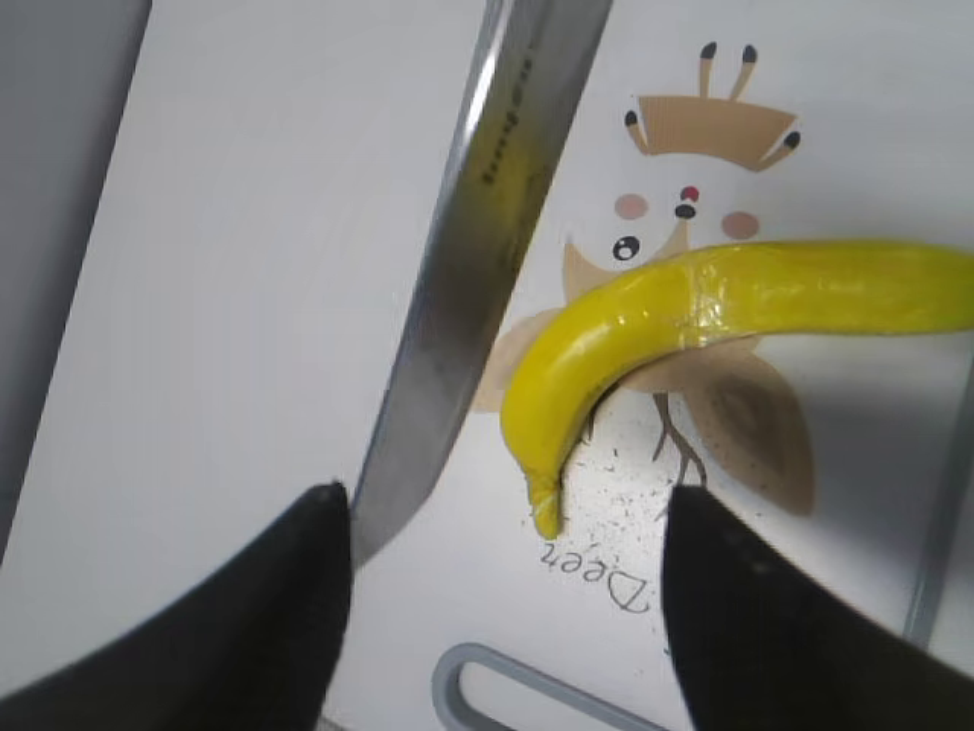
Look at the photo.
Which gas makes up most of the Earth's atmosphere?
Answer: Nitrogen makes up most of the Earth's atmosphere.
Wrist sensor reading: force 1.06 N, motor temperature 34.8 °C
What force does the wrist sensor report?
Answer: The wrist sensor reports a force of 1.06 N.
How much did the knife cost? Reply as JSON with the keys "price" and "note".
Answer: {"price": null, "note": "The price can't be told from the photo."}
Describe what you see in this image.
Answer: A yellow banana and a metal blade lie on a white board printed with a cartoon deer, with two dark, blurry gripper fingers at the bottom.
Does the end effector have to travel left to line up with the banana at (x=685, y=312)? Yes or no?
Answer: No.
How far must you still advance to be level with the banana at (x=685, y=312)? Answer in centimetres. Digits only.
Answer: 15.2
